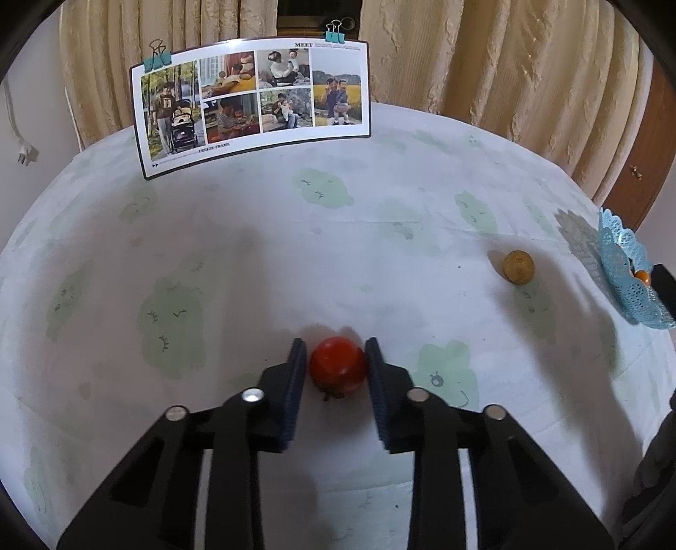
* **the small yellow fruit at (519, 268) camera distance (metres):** 0.164
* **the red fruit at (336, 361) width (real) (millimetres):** 26
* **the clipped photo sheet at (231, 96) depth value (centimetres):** 21.8
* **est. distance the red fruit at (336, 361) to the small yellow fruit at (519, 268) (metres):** 0.160
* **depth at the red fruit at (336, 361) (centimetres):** 10.5
